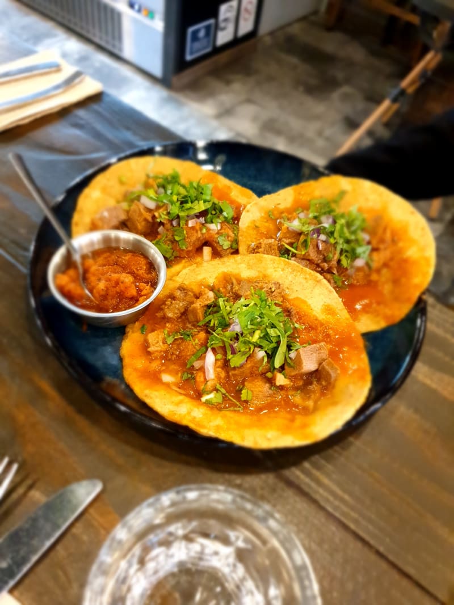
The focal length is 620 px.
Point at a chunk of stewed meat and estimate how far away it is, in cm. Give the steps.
Position in the image: (308, 359)
Edges: (286, 373), (326, 347)
Apparent span = sqrt((326 - 286)**2 + (373 - 347)**2) = 48 px
True span ~ 2.8 cm
Distance from the camera = focal length * true span / apparent span = 620 * 2.8 / 48 = 36.2 cm
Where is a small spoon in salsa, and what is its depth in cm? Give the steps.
Position in the image: (48, 214)
Edges: (13, 153), (93, 299)
Apparent span = sqrt((93 - 13)**2 + (299 - 153)**2) = 166 px
True span ~ 9.1 cm
Distance from the camera = focal length * true span / apparent span = 620 * 9.1 / 166 = 34.0 cm
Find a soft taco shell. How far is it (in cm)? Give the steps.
Position in the image: (249, 422)
Edges: (124, 363), (365, 356)
Apparent span = sqrt((365 - 124)**2 + (363 - 356)**2) = 241 px
True span ~ 15.0 cm
Distance from the camera = focal length * true span / apparent span = 620 * 15.0 / 241 = 38.6 cm
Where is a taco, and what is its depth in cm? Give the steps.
Position in the image: (249, 352)
Edges: (126, 336), (369, 372)
Apparent span = sqrt((369 - 126)**2 + (372 - 336)**2) = 246 px
True span ~ 15.1 cm
Distance from the camera = focal length * true span / apparent span = 620 * 15.1 / 246 = 38.1 cm
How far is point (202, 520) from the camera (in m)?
0.43
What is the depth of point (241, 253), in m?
0.38
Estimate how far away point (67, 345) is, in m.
0.43
